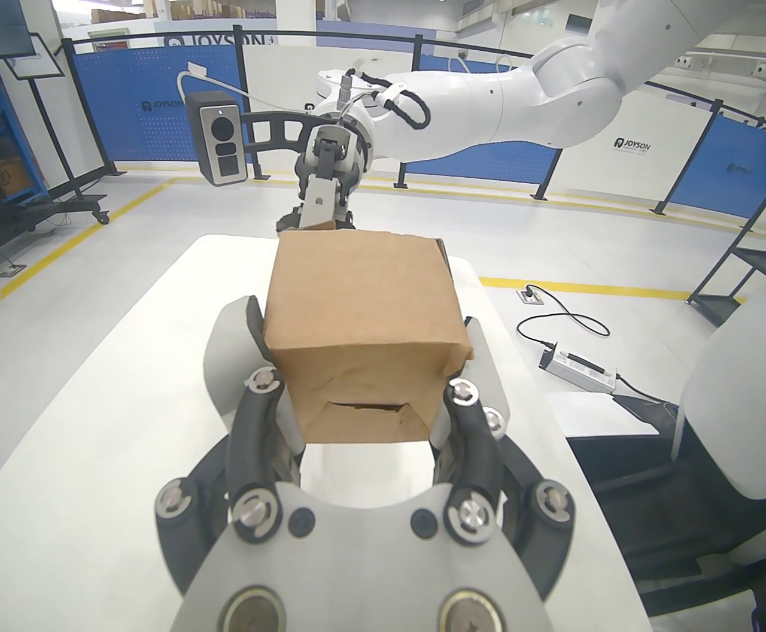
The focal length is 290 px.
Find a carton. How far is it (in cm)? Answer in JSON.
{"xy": [359, 286], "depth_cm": 11.8}
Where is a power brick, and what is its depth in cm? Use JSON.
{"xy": [578, 365], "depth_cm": 115.0}
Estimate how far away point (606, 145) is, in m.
2.57
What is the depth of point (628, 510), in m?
0.53
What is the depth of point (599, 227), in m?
2.45
